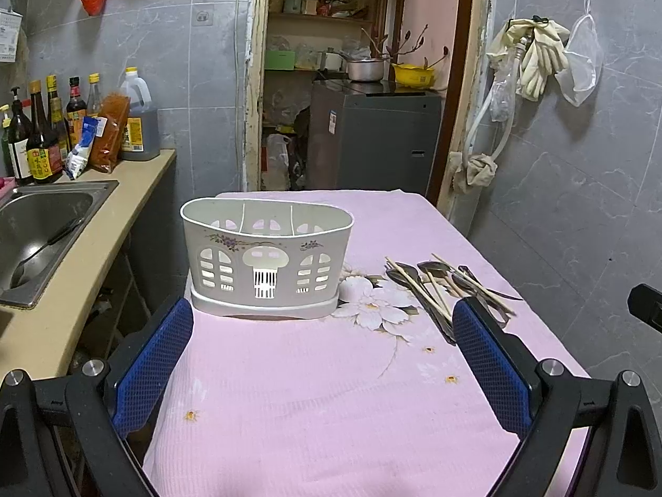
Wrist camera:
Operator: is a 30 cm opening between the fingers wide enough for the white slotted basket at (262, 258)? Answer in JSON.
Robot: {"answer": true}
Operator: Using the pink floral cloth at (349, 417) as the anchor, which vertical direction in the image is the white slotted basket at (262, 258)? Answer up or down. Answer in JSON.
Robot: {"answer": "up"}
